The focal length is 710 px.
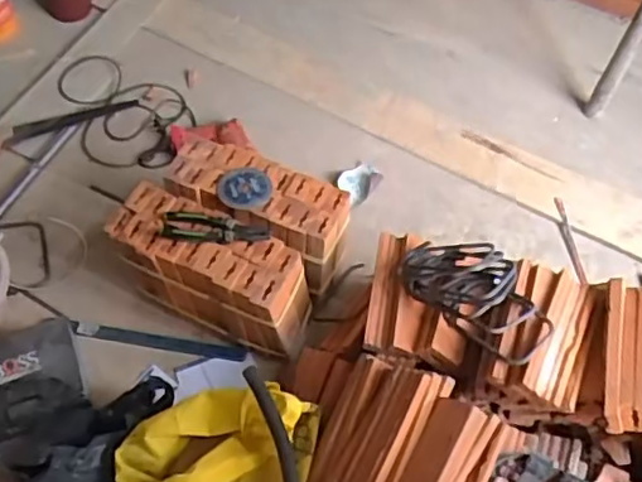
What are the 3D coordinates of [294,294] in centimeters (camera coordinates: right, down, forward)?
(-4.6, 9.4, 125.3)

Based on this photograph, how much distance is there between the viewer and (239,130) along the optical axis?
1628mm

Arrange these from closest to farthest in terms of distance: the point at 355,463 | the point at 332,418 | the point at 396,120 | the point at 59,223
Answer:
the point at 355,463 → the point at 332,418 → the point at 59,223 → the point at 396,120

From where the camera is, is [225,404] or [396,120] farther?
[396,120]

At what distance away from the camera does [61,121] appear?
1661 millimetres

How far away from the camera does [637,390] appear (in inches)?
39.86

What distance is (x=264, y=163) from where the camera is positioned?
4.451 feet

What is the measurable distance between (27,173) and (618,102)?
1.405 meters

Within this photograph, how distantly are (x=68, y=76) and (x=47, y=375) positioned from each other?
0.796m

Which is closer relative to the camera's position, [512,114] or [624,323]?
[624,323]

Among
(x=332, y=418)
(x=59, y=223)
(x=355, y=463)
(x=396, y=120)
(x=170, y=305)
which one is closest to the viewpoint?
(x=355, y=463)

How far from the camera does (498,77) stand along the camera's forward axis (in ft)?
5.948

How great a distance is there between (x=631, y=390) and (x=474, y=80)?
100.4cm

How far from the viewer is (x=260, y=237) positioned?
1265 millimetres

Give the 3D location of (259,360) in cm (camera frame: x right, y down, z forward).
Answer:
(-11.9, 23.0, 137.7)

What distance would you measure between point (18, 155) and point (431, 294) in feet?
3.300

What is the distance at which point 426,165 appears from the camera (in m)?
1.664

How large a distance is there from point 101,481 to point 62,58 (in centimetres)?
104.9

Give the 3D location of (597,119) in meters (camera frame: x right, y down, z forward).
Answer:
(0.682, -0.301, 1.760)

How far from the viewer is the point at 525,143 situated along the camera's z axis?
171.9 centimetres

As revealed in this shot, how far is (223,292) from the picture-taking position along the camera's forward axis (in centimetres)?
124.8

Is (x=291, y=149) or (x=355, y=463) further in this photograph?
(x=291, y=149)

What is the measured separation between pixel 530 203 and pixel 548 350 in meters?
0.602
